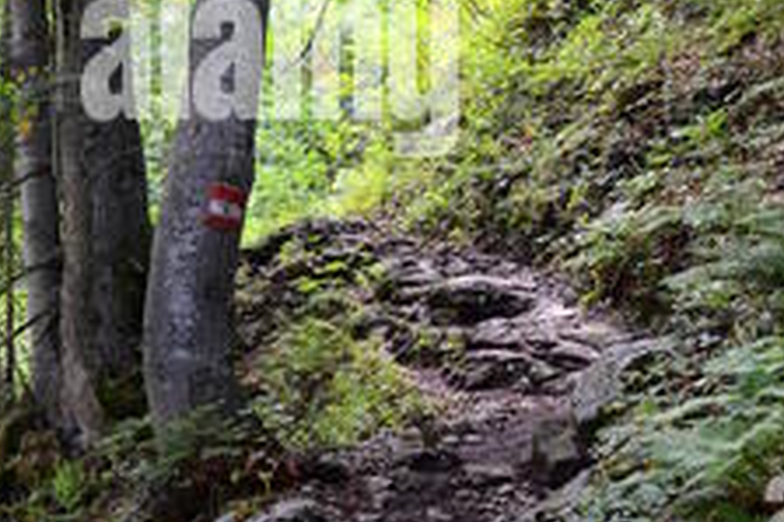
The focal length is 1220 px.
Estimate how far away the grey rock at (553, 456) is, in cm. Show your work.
Edge pixels: (555, 417), (555, 486)
Physical size ≈ 33.4 cm
Apparent size = 486 - 417 = 69 px
Distance from the camera = focal length · physical size / apparent size = 1220 · 33.4 / 69 = 590.6 cm
